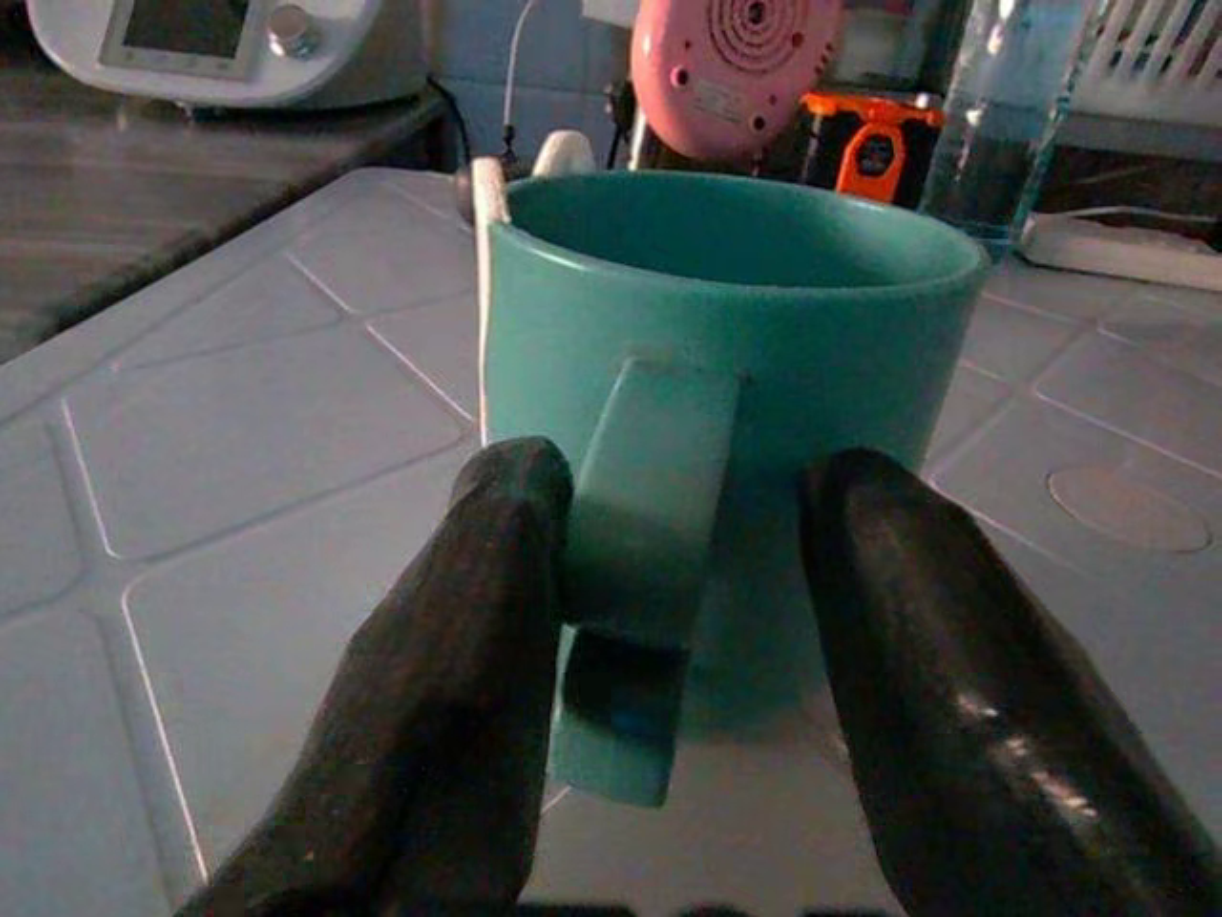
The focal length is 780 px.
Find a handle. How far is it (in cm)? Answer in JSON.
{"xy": [652, 476], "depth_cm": 8.5}
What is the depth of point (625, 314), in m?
0.101
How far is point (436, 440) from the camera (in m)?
0.242
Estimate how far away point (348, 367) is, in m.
0.280
